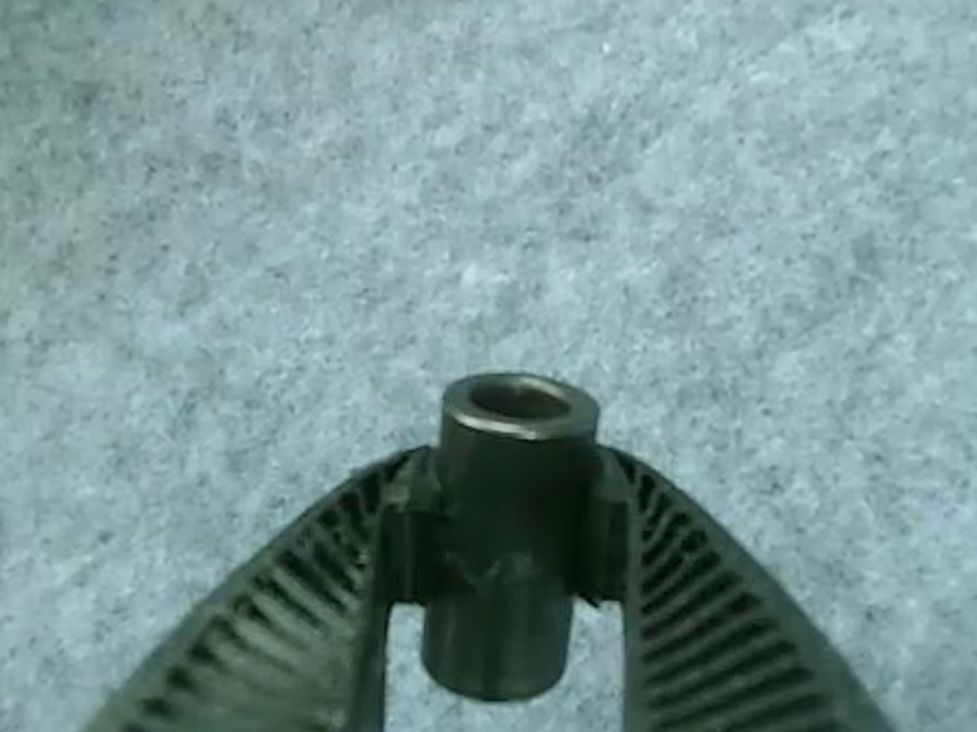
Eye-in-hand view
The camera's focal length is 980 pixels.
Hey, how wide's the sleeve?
Roughly 2.5 centimeters.
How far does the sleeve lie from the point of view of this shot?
Roughly 11.0 centimeters.
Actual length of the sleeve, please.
Roughly 3.8 centimeters.
